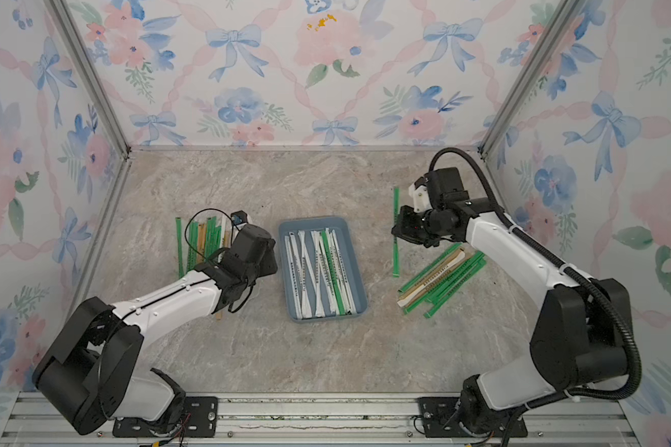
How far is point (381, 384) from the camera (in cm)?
80.4
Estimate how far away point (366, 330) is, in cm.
87.5
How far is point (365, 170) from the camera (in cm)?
118.7
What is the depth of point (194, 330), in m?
0.870
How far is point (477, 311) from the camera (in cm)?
90.3
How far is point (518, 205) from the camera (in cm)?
110.6
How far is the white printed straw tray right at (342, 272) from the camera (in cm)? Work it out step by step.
True size ≈ 21.7 cm
Endpoints: (333, 231), (352, 312)
Size in pixels = √((352 − 333)² + (312 − 231)²) = 83 px
Focal length ≈ 380 px
Distance = focal length × true size / size in pixels = 380 × 21.7 / 83 = 99.3 cm
